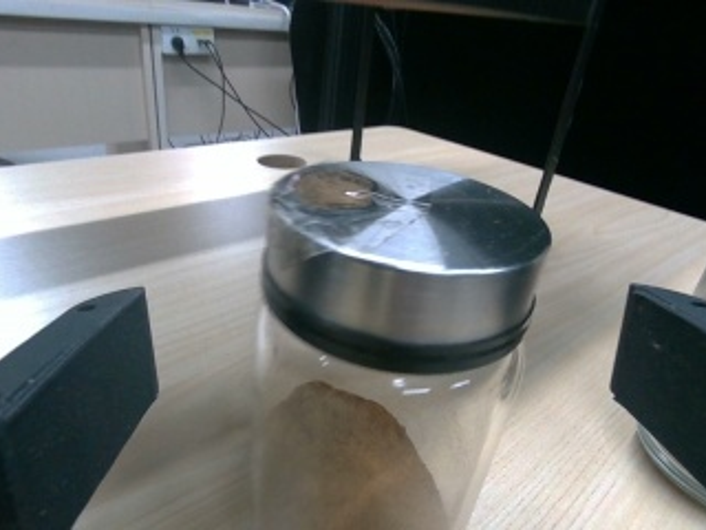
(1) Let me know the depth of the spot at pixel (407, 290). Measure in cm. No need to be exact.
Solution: 8 cm.
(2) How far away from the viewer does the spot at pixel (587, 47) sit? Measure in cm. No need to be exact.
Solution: 33 cm.
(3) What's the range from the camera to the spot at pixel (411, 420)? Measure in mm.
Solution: 97 mm.
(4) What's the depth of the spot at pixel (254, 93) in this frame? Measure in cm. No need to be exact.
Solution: 175 cm.
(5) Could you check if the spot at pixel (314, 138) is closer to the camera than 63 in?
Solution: Yes.
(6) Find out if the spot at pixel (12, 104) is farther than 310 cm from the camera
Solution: No.
